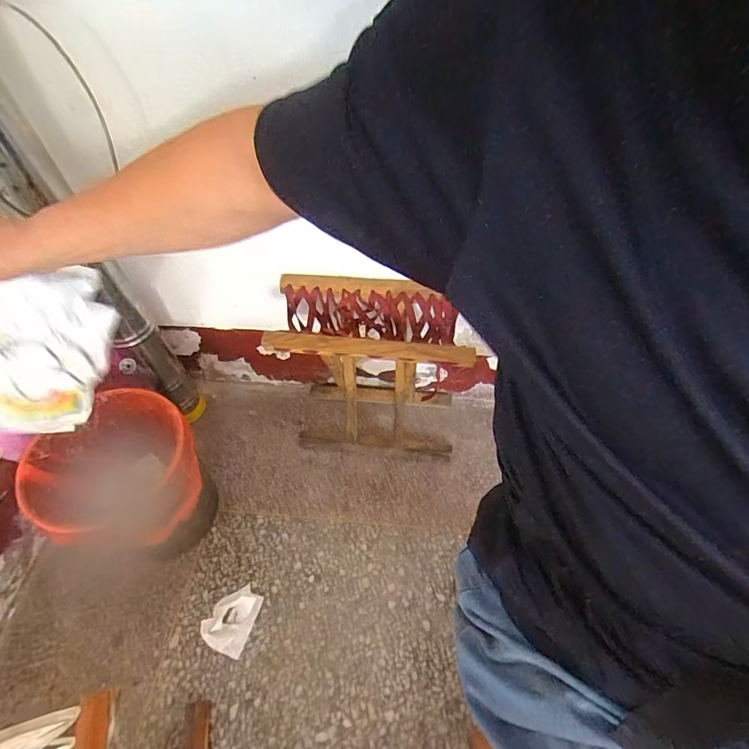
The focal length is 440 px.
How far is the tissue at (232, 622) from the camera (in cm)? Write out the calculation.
Edges: (248, 585), (217, 652)
Physical span ≈ 12.8 cm
Apparent span = sqrt((248 - 217)^2 + (652 - 585)^2) = 74 px
Distance = focal length * physical span / apparent span = 440 * 12.8 / 74 = 76.1 cm
